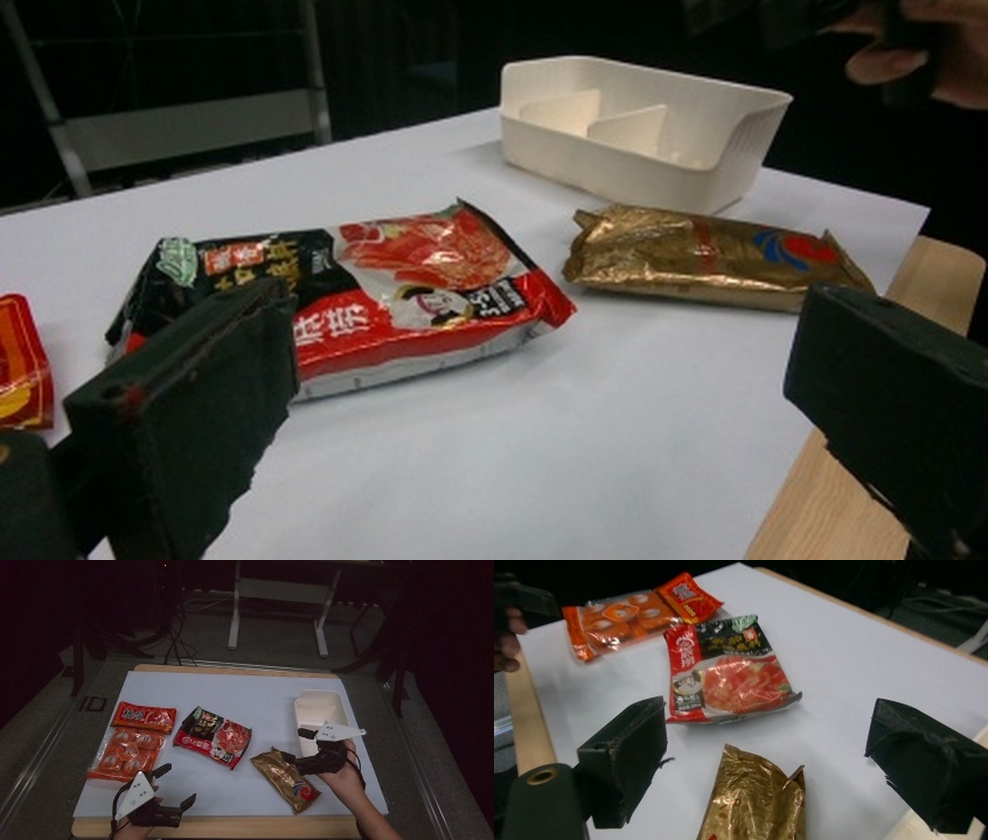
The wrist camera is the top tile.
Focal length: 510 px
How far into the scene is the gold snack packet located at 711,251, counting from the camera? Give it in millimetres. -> 321 millimetres.
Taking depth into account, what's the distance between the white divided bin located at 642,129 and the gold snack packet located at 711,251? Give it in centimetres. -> 20.9 centimetres.
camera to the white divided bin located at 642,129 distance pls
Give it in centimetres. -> 48.7 centimetres.
